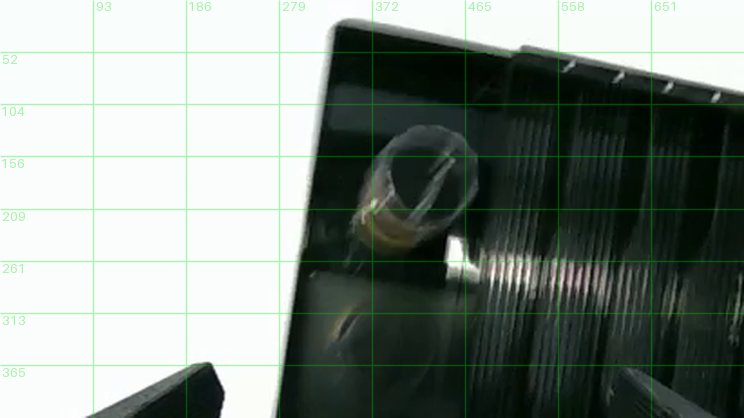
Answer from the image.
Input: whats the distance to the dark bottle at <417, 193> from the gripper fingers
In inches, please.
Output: 5.5
